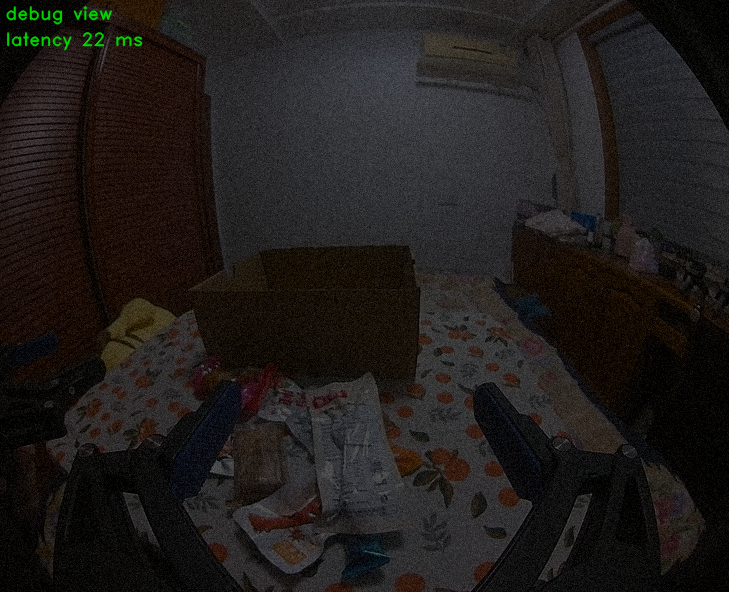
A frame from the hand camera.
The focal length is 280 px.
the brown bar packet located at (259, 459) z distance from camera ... 0.210 meters
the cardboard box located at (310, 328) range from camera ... 0.330 meters
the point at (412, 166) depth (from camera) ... 1.965 meters
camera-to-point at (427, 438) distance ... 0.251 meters
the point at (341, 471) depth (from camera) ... 0.191 meters
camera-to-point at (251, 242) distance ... 2.288 meters
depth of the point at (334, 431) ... 0.235 meters
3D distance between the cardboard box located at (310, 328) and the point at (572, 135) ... 2.319 meters
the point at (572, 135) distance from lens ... 1.341 meters
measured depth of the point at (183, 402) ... 0.301 meters
